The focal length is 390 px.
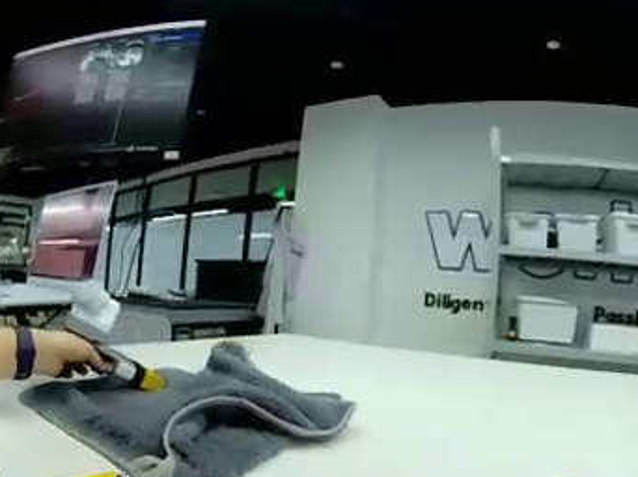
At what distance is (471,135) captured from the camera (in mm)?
2948

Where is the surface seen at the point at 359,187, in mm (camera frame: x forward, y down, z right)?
(3125, -412, 316)

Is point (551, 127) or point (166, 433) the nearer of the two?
point (166, 433)

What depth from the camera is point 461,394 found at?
65.2 cm

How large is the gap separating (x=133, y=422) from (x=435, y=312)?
2.74m

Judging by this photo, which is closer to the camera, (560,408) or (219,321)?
(560,408)

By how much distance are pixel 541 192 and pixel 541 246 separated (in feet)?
2.13

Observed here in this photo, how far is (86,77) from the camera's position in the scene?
77.9 cm

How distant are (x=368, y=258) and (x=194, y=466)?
2.76 metres

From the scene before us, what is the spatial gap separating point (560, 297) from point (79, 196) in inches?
110.92

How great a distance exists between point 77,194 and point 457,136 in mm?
2845

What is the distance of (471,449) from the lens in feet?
1.24

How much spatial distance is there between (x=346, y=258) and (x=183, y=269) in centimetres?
262.6

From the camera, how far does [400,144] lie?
10.567 feet

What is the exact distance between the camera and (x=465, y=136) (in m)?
2.97

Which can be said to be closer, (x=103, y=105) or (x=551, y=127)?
(x=103, y=105)

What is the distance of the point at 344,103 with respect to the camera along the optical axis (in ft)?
10.89

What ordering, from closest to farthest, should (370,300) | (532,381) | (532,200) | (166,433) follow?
(166,433) < (532,381) < (532,200) < (370,300)

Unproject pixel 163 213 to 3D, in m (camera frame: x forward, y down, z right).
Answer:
(5.201, -0.406, -2.152)

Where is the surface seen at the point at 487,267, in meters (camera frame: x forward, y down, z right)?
(2.718, 0.183, 1.238)

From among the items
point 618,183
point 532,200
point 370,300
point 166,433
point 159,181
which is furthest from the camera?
point 159,181

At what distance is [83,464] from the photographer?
0.858ft

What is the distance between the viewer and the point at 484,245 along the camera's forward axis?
2.76m
